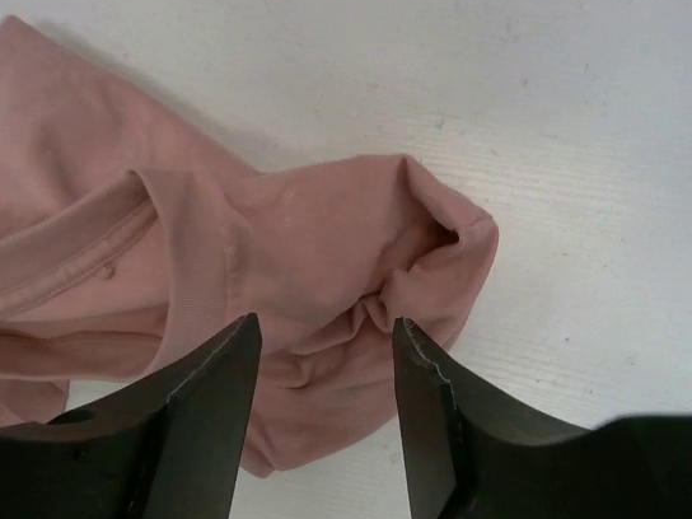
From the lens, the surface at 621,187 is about 253 millimetres away.
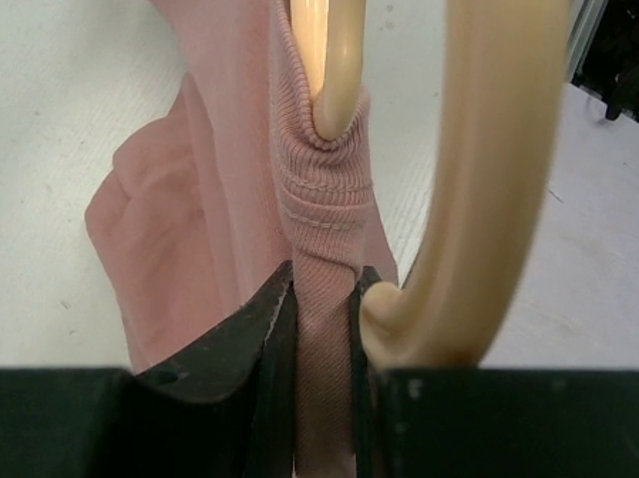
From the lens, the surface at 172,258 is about 381 millimetres away.
